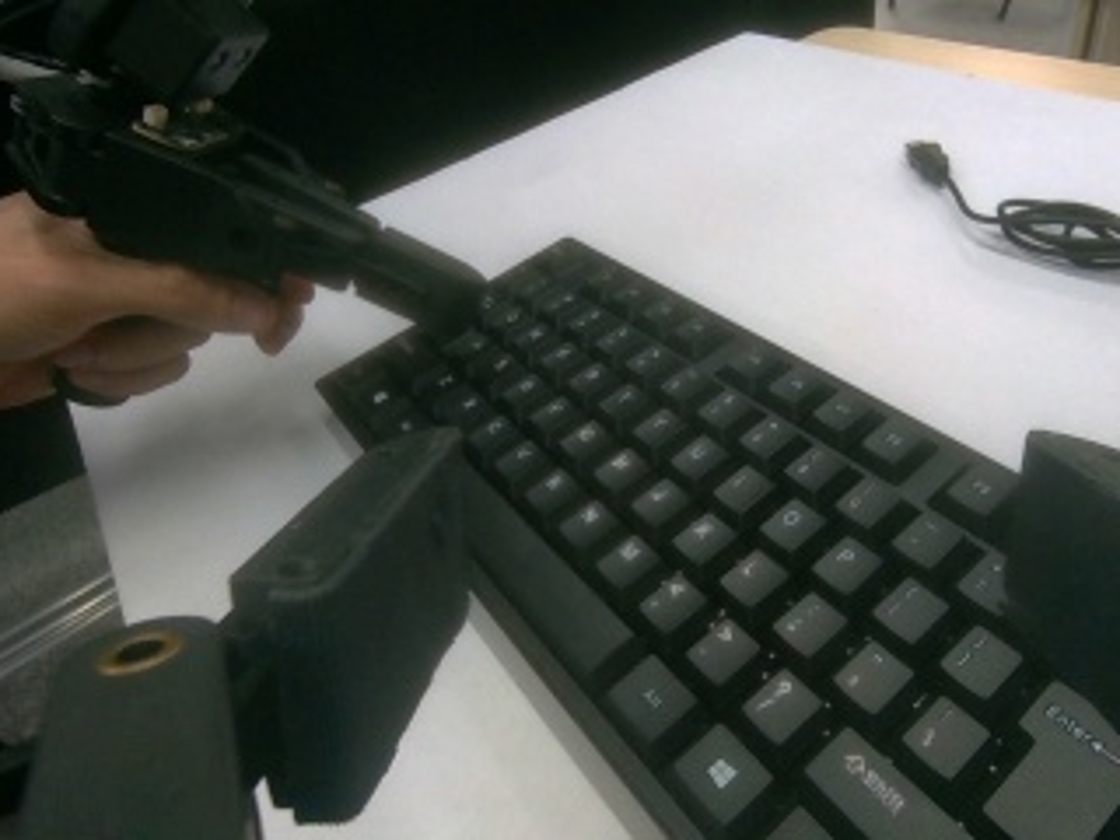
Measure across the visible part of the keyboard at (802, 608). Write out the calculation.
Actual size ≈ 12.6 cm
Edge pixels: (613, 771), (979, 456)
Size in the image = √((979 − 613)² + (771 − 456)²) = 483 px
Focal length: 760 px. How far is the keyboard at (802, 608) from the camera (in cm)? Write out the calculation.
Distance = focal length × actual size / size in the image = 760 × 12.6 / 483 = 19.8 cm
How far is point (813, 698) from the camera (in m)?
0.167
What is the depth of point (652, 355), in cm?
26.5
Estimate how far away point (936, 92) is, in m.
0.443
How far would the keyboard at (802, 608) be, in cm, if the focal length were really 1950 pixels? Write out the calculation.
Distance = focal length × actual size / size in the image = 1950 × 12.6 / 483 = 50.9 cm
